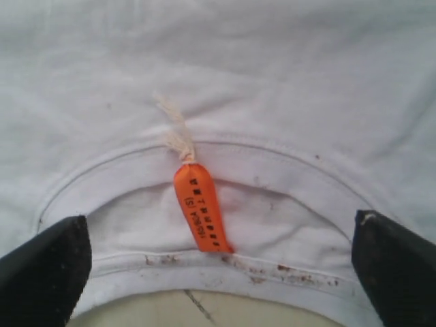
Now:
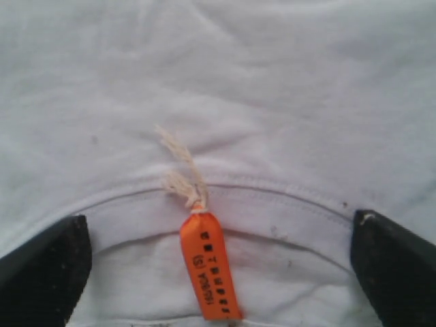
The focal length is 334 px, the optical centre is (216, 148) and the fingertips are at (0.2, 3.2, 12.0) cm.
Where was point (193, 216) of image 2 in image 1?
[184, 166]
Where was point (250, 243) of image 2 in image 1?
[237, 191]
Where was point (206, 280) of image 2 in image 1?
[197, 217]
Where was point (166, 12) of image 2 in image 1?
out of view
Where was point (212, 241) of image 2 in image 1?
[200, 186]
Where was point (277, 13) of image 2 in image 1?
out of view
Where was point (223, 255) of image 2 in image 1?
[213, 199]
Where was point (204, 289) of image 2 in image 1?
[197, 225]
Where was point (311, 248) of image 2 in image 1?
[290, 195]
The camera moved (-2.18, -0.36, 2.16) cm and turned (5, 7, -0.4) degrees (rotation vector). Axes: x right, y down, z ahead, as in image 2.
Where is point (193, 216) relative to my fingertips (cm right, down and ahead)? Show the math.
In image 1: (184, 166)
Lens distortion: small
Without the rotation = (184, 166) rotated by (-5, -7, 0.4) degrees = (141, 196)
Shift in x = 141 - 193 = -52 px
Pixels from centre = 141 - 216 = -75 px
Depth = (focal length × move right - pixels from centre × move ahead) / shift = (334 × (-2.18) - (-75) × 2.16) / (-52) = (-728.12 - (-162)) / (-52) = -566.12 / (-52) = 10.9 cm
Right of the camera = (x - centre x) × depth / focal length = (193 - 216) × 10.9 / 334 = -0.8 cm
Down from the camera = (y - centre y) × depth / focal length = (216 - 148) × 10.9 / 334 = 2.2 cm
From the fingertips = (right, down, depth) - fingertips = (-0.8, 2.2, 10.9) - (0.2, 3.2, 12.0) = (-1.0, -1.0, -1.1) cm
Would closing now pinch that exact spot? maybe
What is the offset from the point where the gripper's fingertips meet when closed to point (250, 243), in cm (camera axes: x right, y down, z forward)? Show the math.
In image 1: (237, 191)
Lens distortion: small
Without the rotation = (237, 191) rotated by (-5, -7, 0.4) degrees = (196, 221)
Shift in x = 196 - 250 = -54 px
Pixels from centre = 196 - 216 = -20 px
Depth = (focal length × move right - pixels from centre × move ahead) / shift = (334 × (-2.18) - (-20) × 2.16) / (-54) = (-728.12 - (-43.2)) / (-54) = -684.92 / (-54) = 12.7 cm
Right of the camera = (x - centre x) × depth / focal length = (250 - 216) × 12.7 / 334 = 1.3 cm
Down from the camera = (y - centre y) × depth / focal length = (243 - 148) × 12.7 / 334 = 3.6 cm
From the fingertips = (right, down, depth) - fingertips = (1.3, 3.6, 12.7) - (0.2, 3.2, 12.0) = (1.1, 0.4, 0.7) cm
Would closing now pinch that exact spot? maybe
